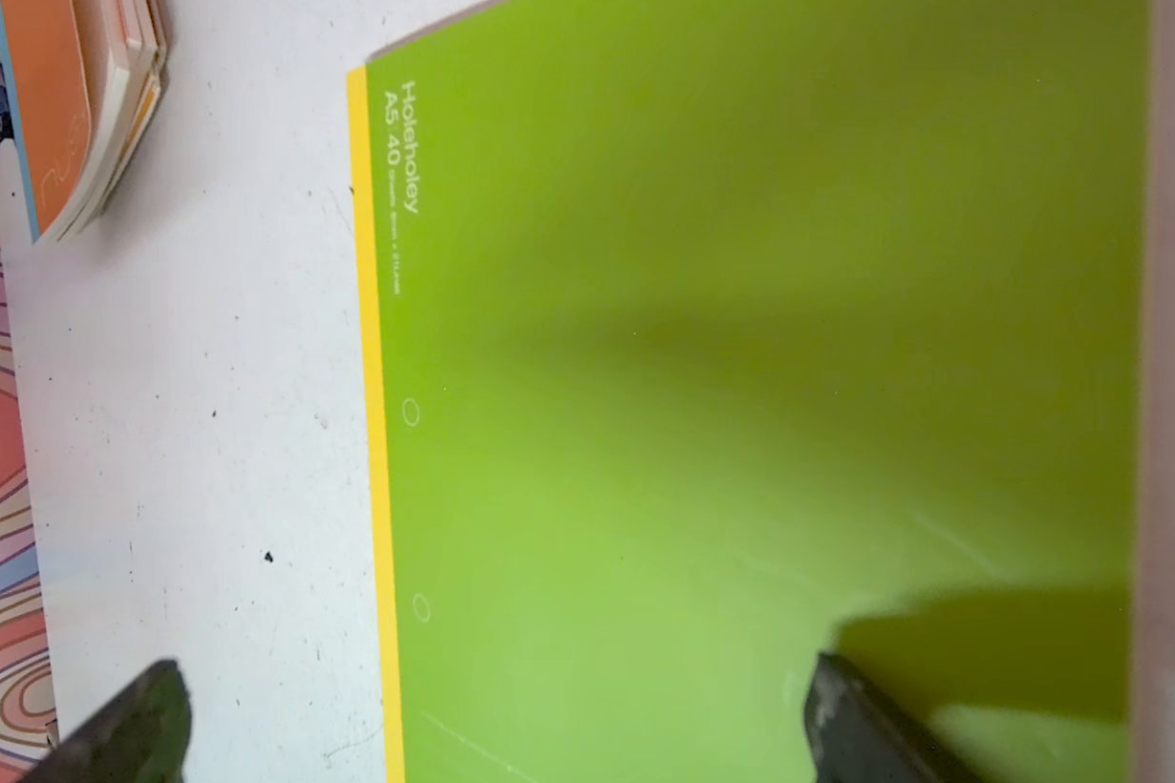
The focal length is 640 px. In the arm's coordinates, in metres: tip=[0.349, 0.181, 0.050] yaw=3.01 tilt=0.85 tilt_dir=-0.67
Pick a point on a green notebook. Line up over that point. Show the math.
Green notebook: at (754, 185)
Going straight down, the gripper lands at: (652, 606)
Offset right in the image ~ 0.020 m
Offset up in the image ~ 0.072 m
Image right, in the arm's axes = (cos(yaw), sin(yaw)) = (cos(3.01), sin(3.01)) = (-0.991, 0.131)
Image up, in the arm's axes = (-sin(yaw), cos(yaw)) = (-0.131, -0.991)
Move = offset right * image right + offset up * image up = 0.020 * (-0.991, 0.131) + 0.072 * (-0.131, -0.991) = (-0.029, -0.069) m
Target = tip + move = (0.349, 0.181) + (-0.029, -0.069) = (0.320, 0.112) m
Distance to move = sqrt((-0.029)**2 + (-0.069)**2) = 0.075 m
Lined up to begin with (within 0.02 m)? 0.075 >= 0.02, so no
